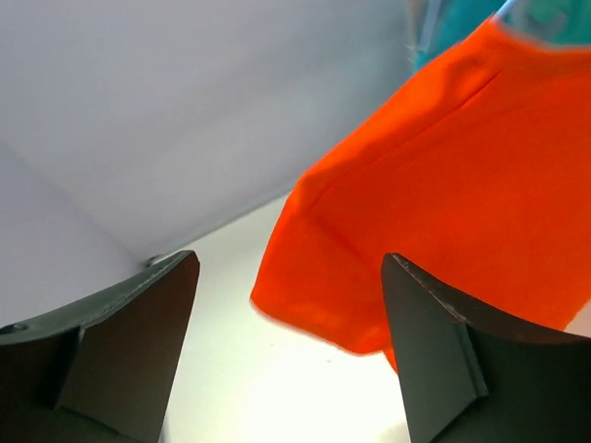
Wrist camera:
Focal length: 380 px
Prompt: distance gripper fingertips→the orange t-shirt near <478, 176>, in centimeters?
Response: Roughly 12 centimeters.

